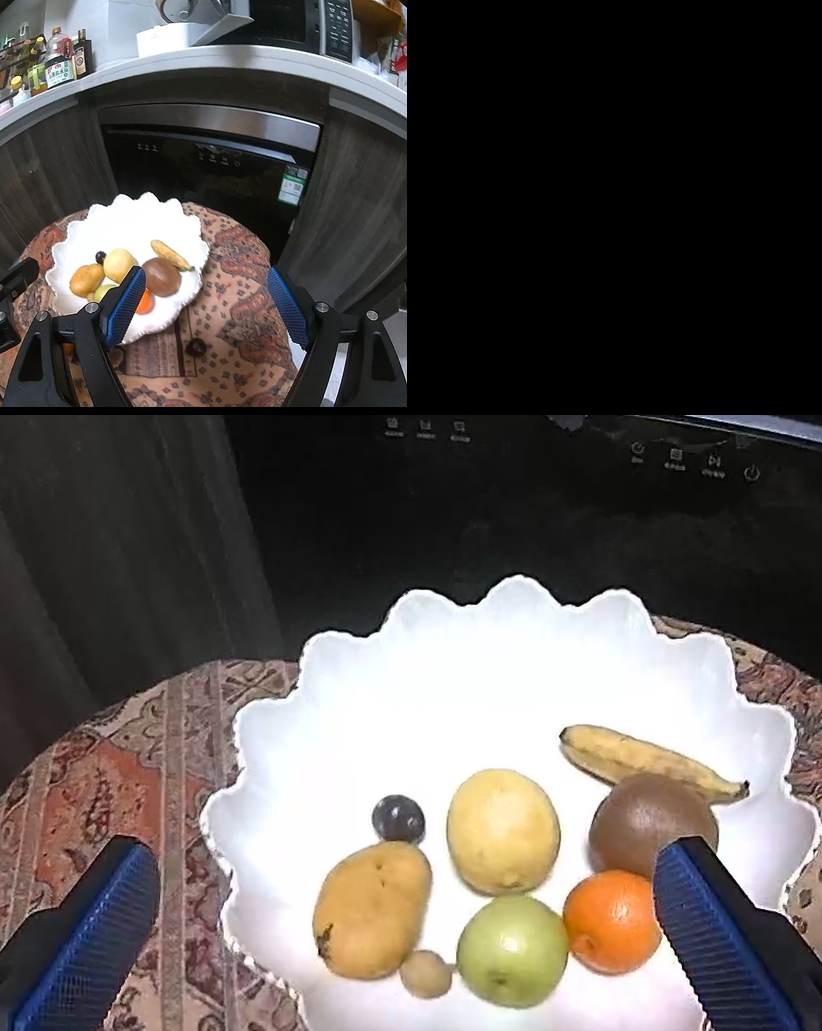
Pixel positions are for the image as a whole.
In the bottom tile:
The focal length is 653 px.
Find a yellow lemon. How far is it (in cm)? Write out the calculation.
Position in the image: (502, 828)
Edge pixels: (447, 832), (560, 832)
Size in pixels = 560 - 447 = 113 px
Actual size ≈ 5.2 cm
Depth = focal length × actual size / size in pixels = 653 × 5.2 / 113 = 30.0 cm
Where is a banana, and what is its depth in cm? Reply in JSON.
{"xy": [649, 762], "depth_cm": 31.3}
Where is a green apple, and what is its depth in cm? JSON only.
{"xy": [512, 950], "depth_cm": 24.4}
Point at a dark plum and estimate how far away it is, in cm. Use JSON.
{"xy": [399, 820], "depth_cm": 31.9}
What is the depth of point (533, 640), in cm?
37.8
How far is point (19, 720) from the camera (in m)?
0.463
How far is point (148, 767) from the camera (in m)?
0.399
